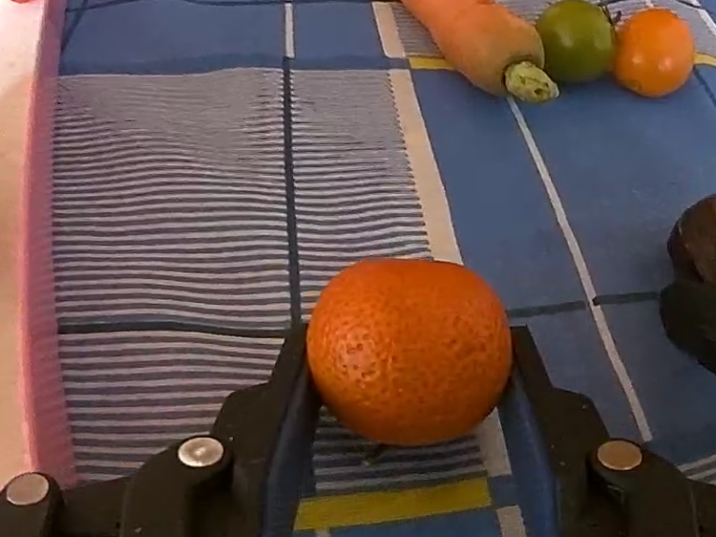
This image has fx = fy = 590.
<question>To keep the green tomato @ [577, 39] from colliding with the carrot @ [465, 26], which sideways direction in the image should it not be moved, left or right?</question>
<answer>Left</answer>
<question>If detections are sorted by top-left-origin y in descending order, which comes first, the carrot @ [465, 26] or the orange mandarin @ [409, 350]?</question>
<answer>The orange mandarin</answer>
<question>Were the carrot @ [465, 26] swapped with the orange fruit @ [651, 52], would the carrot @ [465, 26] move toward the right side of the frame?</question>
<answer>Yes</answer>
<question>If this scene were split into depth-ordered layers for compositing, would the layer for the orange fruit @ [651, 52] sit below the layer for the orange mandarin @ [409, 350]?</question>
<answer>Yes</answer>
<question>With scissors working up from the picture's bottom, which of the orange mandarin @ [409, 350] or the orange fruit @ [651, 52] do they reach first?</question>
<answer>The orange mandarin</answer>
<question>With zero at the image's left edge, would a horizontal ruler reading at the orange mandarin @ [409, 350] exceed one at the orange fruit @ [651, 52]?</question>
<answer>No</answer>
